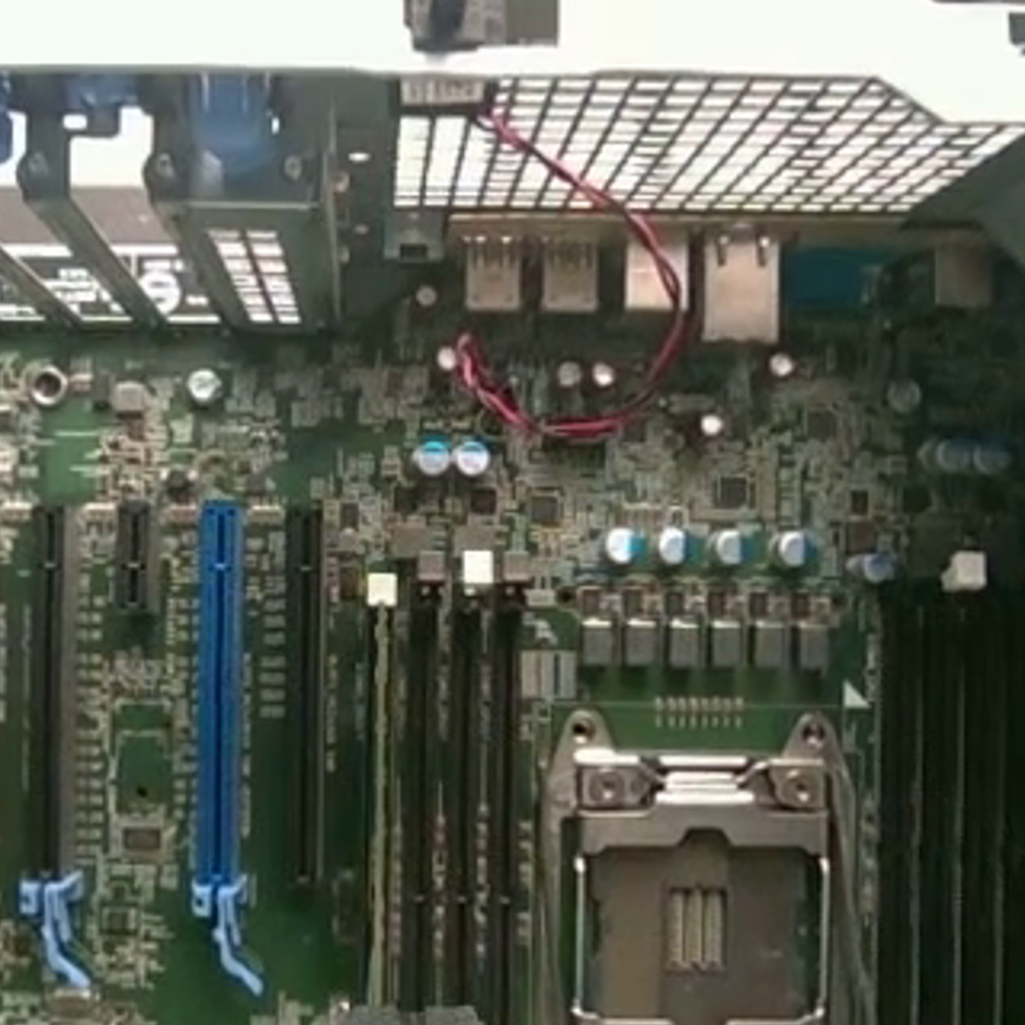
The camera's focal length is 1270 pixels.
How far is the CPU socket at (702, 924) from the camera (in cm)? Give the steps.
Actual size: about 7.0 cm
Endpoints: (568, 923), (853, 927)
Apparent size = sqrt((853 - 568)^2 + (927 - 923)^2) = 285 px
Distance from the camera = focal length * actual size / apparent size = 1270 * 7.0 / 285 = 31.2 cm
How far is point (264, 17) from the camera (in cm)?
16.0
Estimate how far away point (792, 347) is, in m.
0.309
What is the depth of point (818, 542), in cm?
30.9
